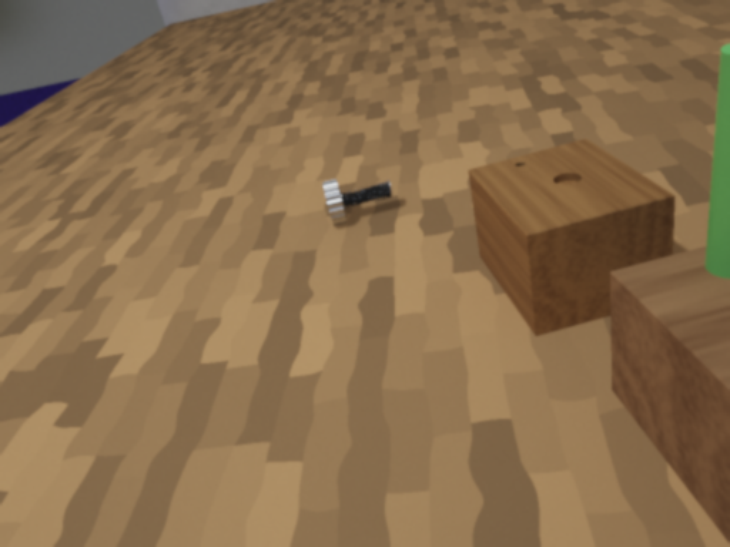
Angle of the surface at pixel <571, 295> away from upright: 0 deg
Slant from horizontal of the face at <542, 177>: 0 deg
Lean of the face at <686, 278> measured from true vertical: 90 deg
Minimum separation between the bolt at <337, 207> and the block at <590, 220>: 7 centimeters
